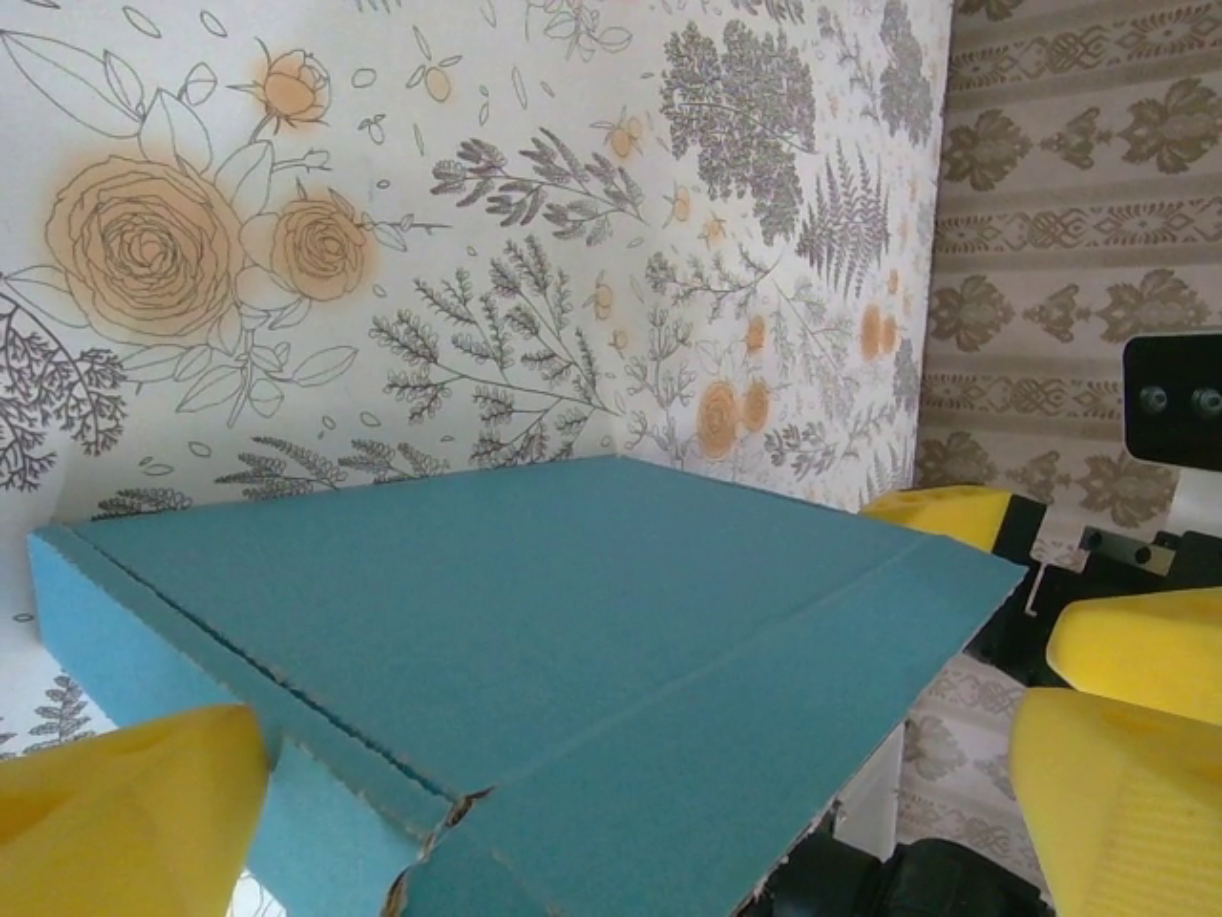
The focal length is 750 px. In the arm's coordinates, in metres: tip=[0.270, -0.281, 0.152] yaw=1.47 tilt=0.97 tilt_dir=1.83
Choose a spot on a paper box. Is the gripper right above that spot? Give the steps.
Paper box: pixel (554, 650)
Going straight down, the gripper lands at: (493, 682)
Error right in the image ≈ 0.018 m
Error up in the image ≈ -0.003 m
Image right, in the arm's axes = (cos(yaw), sin(yaw)) = (cos(1.47), sin(1.47)) = (0.101, 0.995)
Image up, in the arm's axes = (-sin(yaw), cos(yaw)) = (-0.995, 0.101)
Move = error right × image right + error up × image up = 0.018 × (0.101, 0.995) + (-0.003) × (-0.995, 0.101) = (0.005, 0.018) m
Target = tip + move = (0.270, -0.281) + (0.005, 0.018) = (0.275, -0.263) m
Length of the move = √(0.005² + 0.018²) = 0.019 m
Lined up (within 0.02 m)? 0.019 < 0.02, so yes
